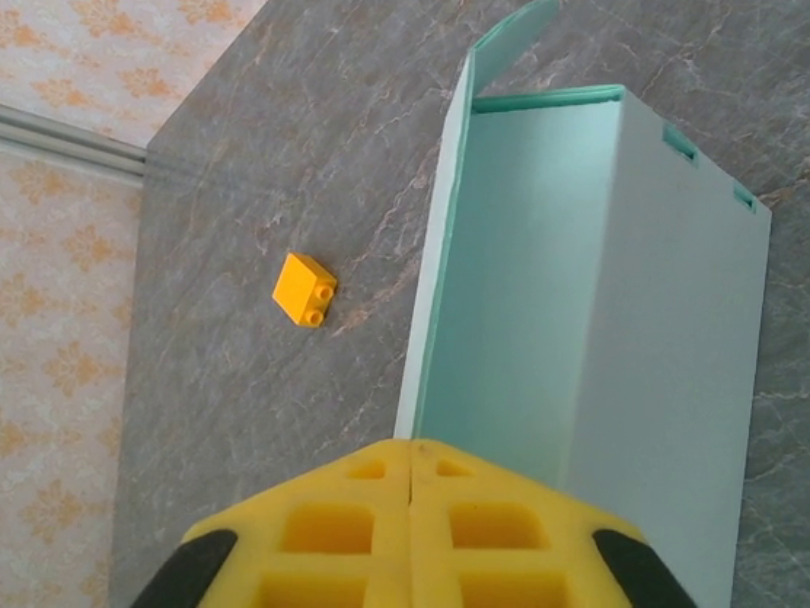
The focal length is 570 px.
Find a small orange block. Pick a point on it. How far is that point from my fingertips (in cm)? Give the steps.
Where the fingertips would meet: pixel (416, 467), depth ≈ 9.3 cm
Small orange block: pixel (306, 286), depth ≈ 33.1 cm
Forward = object depth - fingertip depth = 33.1 - 9.3 = 23.8 cm
Right of the fingertips ≈ -6.3 cm
Down from the fingertips ≈ -1.6 cm
Straight-line distance = √(forward² + right² + down²) = √(23.8² + (-6.3)² + (-1.6)²) = 24.7 cm
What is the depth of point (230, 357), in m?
0.417
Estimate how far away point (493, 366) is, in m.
0.120
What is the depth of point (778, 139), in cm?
17.8
